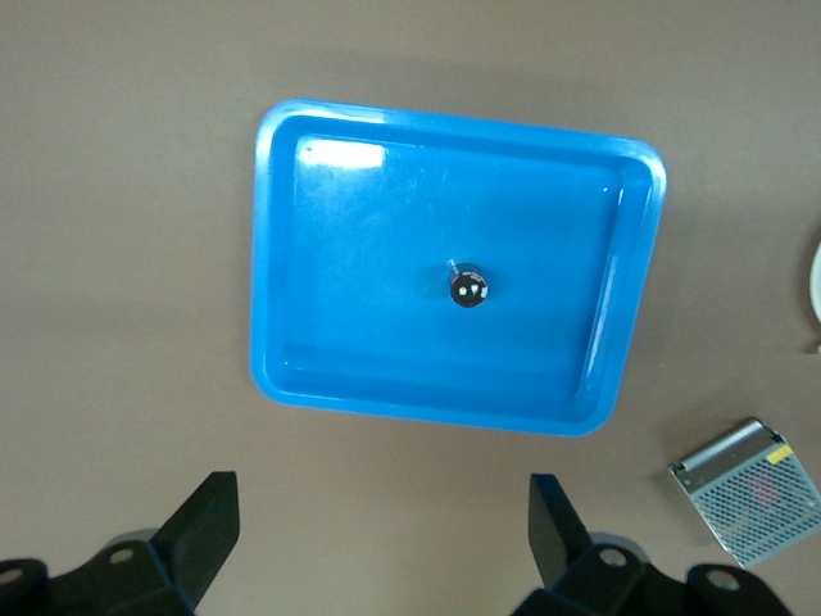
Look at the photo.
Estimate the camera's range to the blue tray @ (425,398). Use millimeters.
Approximately 468 millimeters.
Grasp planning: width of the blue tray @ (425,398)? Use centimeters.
Approximately 33.5 centimeters.
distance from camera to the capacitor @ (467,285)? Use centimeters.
Approximately 40.7 centimeters.
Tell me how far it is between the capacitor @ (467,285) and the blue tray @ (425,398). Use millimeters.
Approximately 124 millimeters.
